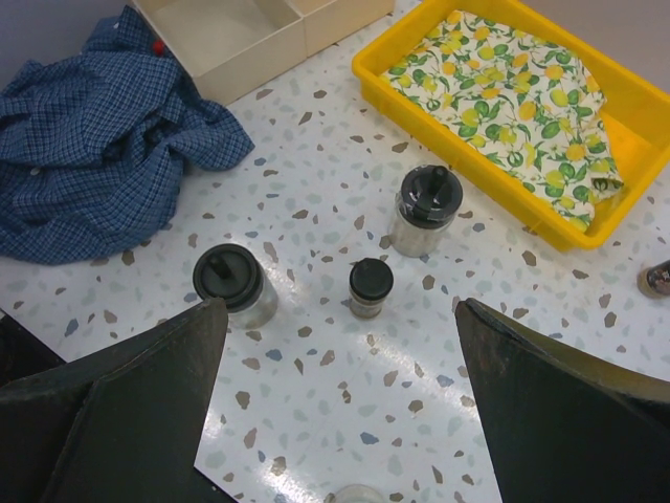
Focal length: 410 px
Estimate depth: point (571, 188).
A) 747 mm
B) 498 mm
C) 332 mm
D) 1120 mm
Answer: B)
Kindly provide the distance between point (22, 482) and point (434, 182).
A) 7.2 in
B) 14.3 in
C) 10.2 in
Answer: B)
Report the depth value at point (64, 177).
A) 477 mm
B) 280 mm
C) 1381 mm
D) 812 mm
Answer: A)
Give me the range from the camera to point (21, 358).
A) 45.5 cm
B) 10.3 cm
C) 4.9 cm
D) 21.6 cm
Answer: A)
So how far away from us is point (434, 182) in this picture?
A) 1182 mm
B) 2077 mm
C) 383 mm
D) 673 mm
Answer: C)
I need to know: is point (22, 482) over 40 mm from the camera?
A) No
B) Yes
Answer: B)
